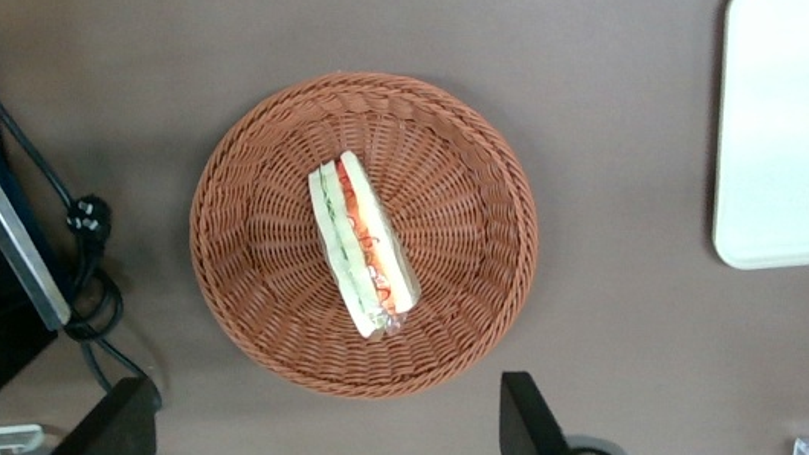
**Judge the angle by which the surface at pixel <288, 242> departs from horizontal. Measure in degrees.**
about 0 degrees

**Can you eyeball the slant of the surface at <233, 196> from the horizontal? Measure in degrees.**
about 60 degrees

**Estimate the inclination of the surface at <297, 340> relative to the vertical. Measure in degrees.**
about 34 degrees

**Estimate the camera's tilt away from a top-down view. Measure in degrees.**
about 19 degrees

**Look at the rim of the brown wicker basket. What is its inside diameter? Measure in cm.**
about 27 cm

